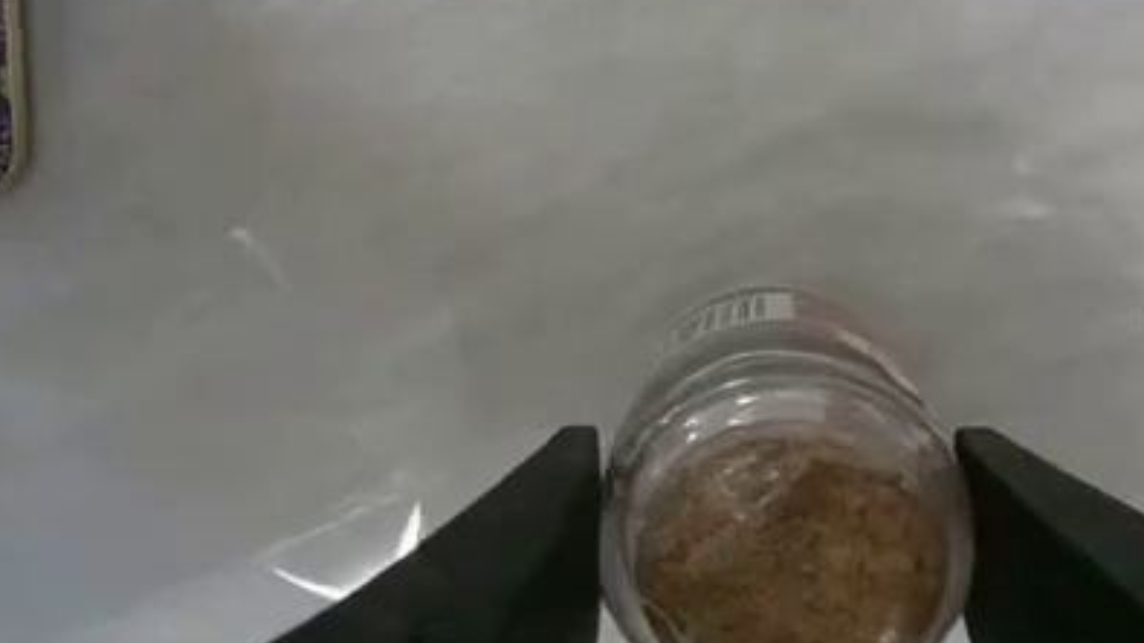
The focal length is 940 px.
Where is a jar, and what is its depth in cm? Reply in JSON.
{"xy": [786, 502], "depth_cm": 9.0}
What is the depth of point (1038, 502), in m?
0.09
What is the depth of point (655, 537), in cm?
9.2
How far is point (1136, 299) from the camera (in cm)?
14.6
